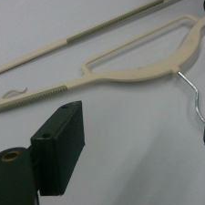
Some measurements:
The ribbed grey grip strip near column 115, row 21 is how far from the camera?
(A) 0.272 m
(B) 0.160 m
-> (A)
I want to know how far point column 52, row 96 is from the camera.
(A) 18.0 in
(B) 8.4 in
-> (B)
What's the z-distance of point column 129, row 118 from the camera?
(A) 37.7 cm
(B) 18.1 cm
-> (B)
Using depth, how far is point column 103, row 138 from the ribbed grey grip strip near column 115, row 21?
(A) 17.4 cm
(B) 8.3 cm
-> (A)
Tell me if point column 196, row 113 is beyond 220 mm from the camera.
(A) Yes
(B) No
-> (B)
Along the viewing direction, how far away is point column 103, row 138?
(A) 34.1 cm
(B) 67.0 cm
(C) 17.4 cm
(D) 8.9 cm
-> (C)
